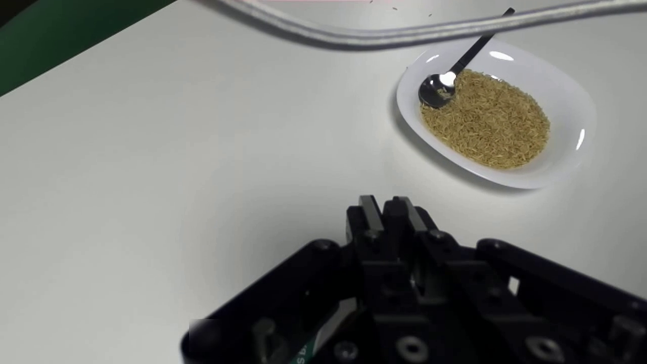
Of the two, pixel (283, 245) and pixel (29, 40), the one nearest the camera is pixel (283, 245).
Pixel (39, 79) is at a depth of 42.9 centimeters.
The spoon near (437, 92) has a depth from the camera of 42.2 centimeters.
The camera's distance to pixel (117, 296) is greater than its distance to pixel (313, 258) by 19.3 centimeters.
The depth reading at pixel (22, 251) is 32.2 centimeters.
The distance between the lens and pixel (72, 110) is 40.7 centimeters.
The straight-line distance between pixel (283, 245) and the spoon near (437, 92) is 26.2 centimeters.
